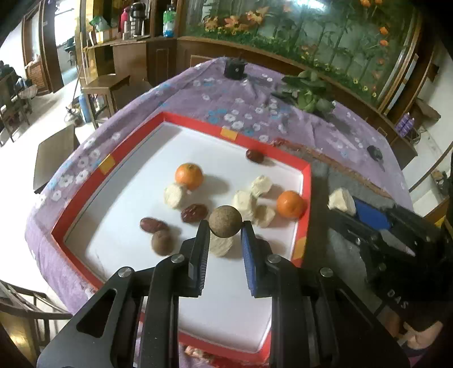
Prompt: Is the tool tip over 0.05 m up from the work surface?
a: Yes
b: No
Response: a

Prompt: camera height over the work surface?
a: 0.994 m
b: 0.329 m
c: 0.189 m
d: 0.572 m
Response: c

